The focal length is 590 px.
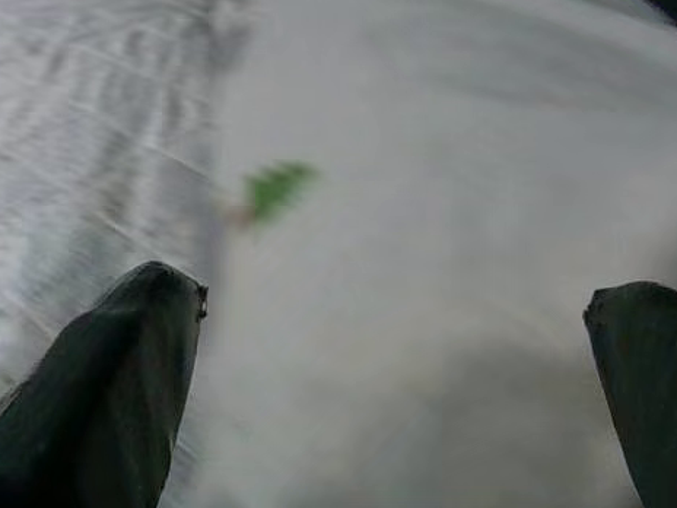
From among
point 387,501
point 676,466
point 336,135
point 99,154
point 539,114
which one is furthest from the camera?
point 99,154

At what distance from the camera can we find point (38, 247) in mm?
453

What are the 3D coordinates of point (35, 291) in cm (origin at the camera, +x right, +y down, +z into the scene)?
(-20.8, 2.6, 41.6)

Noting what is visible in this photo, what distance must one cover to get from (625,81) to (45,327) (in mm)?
359

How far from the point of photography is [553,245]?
7.99 inches

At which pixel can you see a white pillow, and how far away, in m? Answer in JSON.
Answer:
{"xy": [464, 245], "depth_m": 0.218}

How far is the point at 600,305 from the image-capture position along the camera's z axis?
103mm

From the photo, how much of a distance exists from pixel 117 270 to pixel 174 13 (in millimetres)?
535

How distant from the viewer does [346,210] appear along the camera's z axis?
25.3cm

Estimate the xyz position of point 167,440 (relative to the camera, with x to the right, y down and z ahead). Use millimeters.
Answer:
(-26, 28, 89)

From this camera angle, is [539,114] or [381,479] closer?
[381,479]

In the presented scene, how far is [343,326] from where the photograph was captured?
0.731 ft

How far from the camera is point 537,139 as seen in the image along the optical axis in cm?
23.5

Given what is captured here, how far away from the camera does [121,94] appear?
65.3 cm

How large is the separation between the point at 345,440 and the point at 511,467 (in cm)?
5.6

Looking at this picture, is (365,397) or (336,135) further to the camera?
(336,135)

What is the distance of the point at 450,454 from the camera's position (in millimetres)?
198

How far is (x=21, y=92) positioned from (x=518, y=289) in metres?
0.629
